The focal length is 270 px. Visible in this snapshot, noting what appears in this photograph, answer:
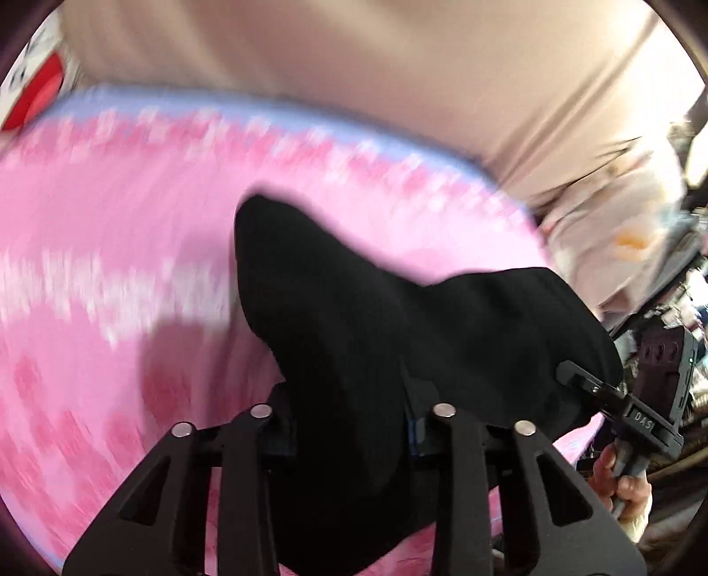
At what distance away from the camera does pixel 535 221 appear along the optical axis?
0.675 metres

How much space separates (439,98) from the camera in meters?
0.367

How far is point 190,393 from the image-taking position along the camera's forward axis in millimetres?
155

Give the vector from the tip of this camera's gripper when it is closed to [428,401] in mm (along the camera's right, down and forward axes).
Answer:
(26, 4, -45)

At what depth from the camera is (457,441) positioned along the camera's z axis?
0.062 meters

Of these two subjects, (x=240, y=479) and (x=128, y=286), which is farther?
(x=128, y=286)

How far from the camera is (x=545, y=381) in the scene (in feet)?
0.562

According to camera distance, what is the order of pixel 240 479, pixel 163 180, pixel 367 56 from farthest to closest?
1. pixel 367 56
2. pixel 163 180
3. pixel 240 479

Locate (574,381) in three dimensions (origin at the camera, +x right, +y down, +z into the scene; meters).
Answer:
(0.184, 0.077, 0.161)

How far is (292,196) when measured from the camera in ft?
0.995

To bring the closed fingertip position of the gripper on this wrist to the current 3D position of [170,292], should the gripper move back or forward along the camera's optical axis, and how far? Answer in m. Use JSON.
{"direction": "forward", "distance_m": 0.054}

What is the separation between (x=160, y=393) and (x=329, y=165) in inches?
14.02

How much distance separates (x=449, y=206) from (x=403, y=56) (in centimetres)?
27.7

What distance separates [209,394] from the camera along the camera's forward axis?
16.1 cm

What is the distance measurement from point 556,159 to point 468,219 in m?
0.348

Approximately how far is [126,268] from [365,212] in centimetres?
28.2

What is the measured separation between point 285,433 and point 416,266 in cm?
28.2

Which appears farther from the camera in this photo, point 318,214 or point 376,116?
point 376,116

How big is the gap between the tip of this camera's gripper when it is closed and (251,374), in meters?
0.094

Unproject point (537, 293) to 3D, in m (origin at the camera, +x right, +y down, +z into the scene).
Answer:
(0.178, 0.005, 0.218)

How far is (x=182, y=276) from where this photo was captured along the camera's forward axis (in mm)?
196

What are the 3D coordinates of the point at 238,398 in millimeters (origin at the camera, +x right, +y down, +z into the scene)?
(-80, 77, 168)

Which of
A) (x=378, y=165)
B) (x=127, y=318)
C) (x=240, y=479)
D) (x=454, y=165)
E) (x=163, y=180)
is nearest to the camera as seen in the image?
(x=240, y=479)

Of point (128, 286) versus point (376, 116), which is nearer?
point (128, 286)

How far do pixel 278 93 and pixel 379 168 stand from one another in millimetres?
231

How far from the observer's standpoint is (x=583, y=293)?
56.2 cm

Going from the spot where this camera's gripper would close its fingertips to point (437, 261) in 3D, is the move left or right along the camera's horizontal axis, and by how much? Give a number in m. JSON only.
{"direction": "right", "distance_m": 0.115}
